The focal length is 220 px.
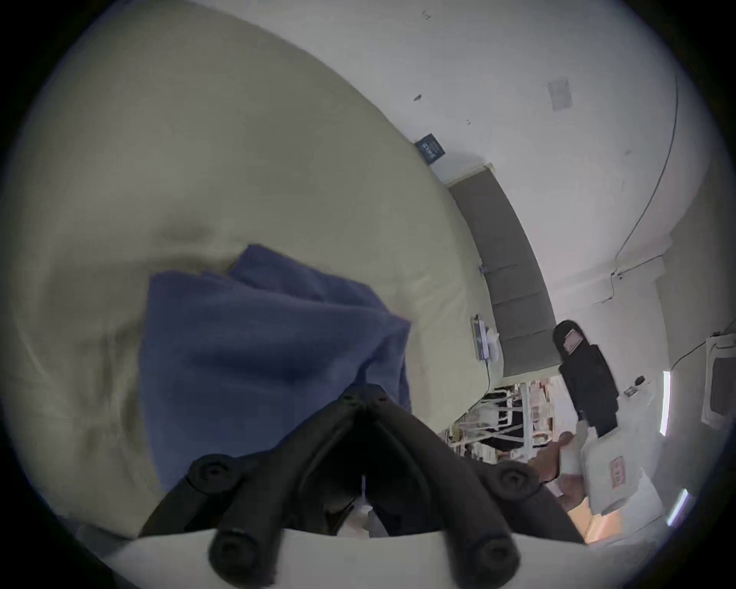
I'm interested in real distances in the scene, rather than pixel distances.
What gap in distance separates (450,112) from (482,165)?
380 mm

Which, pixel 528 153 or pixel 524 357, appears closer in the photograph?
pixel 524 357

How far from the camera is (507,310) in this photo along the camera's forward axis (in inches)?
31.60

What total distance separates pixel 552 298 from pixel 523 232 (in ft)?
1.08

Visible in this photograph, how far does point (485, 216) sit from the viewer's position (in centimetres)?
94.8

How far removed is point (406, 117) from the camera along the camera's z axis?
2.701 ft

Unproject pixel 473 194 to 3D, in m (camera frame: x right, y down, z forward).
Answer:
(0.570, -0.548, 1.011)

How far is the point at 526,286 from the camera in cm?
76.8

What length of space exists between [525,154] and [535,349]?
4.032ft

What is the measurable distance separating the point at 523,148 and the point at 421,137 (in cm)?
70.0

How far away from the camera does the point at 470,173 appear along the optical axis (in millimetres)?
1045

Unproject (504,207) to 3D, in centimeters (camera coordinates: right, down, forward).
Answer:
(67.8, -43.8, 88.9)

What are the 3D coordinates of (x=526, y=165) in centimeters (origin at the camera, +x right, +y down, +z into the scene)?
(109.0, -89.8, 106.0)

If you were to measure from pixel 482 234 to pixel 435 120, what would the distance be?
2.092ft

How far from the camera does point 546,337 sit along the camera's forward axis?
673mm

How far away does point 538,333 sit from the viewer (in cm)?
69.8

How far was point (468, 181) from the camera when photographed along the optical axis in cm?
104.5

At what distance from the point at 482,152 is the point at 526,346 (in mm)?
1113

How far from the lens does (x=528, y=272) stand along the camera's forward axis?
0.78 metres
